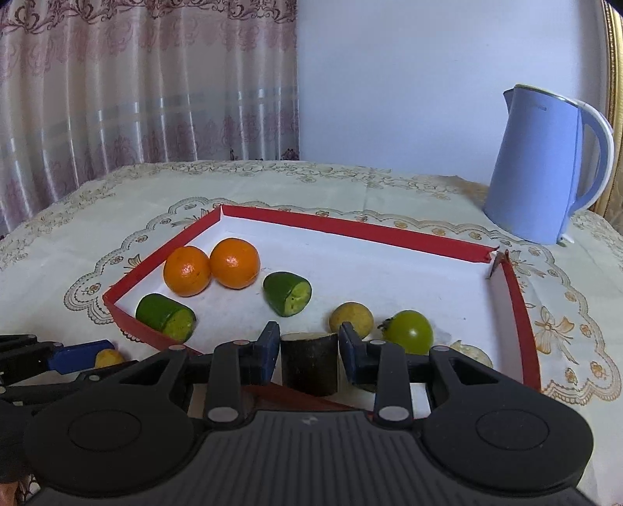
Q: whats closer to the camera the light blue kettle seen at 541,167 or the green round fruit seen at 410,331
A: The green round fruit.
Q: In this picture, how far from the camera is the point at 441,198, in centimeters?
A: 45.8 cm.
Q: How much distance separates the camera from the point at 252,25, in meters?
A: 0.899 m.
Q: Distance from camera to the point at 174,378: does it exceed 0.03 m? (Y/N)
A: Y.
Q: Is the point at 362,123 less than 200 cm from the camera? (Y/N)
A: Y.
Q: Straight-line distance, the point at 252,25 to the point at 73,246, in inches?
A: 43.9 in.
